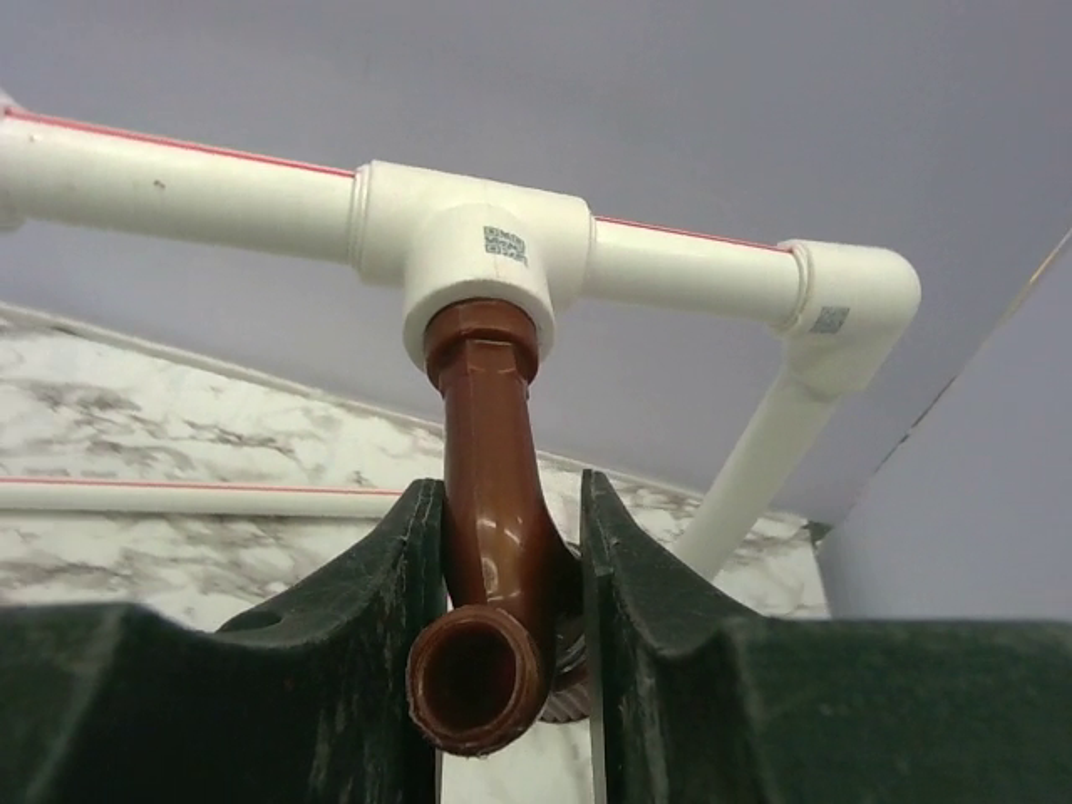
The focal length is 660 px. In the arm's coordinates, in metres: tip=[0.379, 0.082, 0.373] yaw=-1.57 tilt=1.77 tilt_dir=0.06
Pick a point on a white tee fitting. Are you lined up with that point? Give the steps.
White tee fitting: pixel (453, 238)
Where the gripper would land if lowered straight down: (515, 492)
Gap right in the picture ~ -0.025 m
Gap up in the picture ~ 0.042 m
Picture right, in the arm's axes = (cos(yaw), sin(yaw)) = (cos(-1.57), sin(-1.57)) = (0.001, -1.000)
Picture up, in the arm's axes = (-sin(yaw), cos(yaw)) = (1.000, 0.001)
Move = gap right * picture right + gap up * picture up = -0.025 * (0.001, -1.000) + 0.042 * (1.000, 0.001) = (0.042, 0.025) m
Goal = tip + move = (0.379, 0.082) + (0.042, 0.025) = (0.421, 0.107) m
Distance to move = sqrt(0.042**2 + 0.025**2) = 0.049 m
Lined up (within 0.02 m)? 0.049 >= 0.02, so no
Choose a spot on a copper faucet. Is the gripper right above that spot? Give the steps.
Copper faucet: pixel (496, 665)
Where the gripper would land if lowered straight down: (515, 492)
Gap right in the picture ~ -0.005 m
Gap up in the picture ~ -0.054 m
Picture right, in the arm's axes = (cos(yaw), sin(yaw)) = (cos(-1.57), sin(-1.57)) = (0.001, -1.000)
Picture up, in the arm's axes = (-sin(yaw), cos(yaw)) = (1.000, 0.001)
Move = gap right * picture right + gap up * picture up = -0.005 * (0.001, -1.000) + (-0.054) * (1.000, 0.001) = (-0.054, 0.005) m
Goal = tip + move = (0.379, 0.082) + (-0.054, 0.005) = (0.325, 0.087) m
Distance to move = sqrt((-0.054)**2 + 0.005**2) = 0.054 m
Lined up (within 0.02 m)? 0.054 >= 0.02, so no
